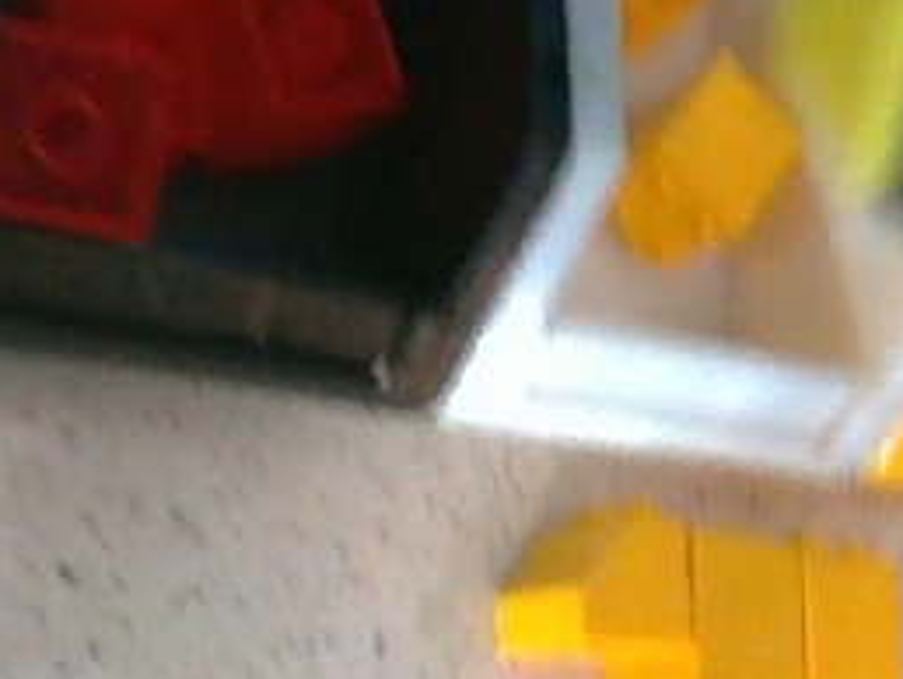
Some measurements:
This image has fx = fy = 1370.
To bring the white rectangular plastic bin located at (733, 386) to the middle of the view, should the viewport pan left or right? Answer in JSON. -> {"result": "right"}
If this photo were cut into a left photo and a right photo, which one, left or right, would the white rectangular plastic bin located at (733, 386) mostly fit into? Answer in JSON. -> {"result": "right"}
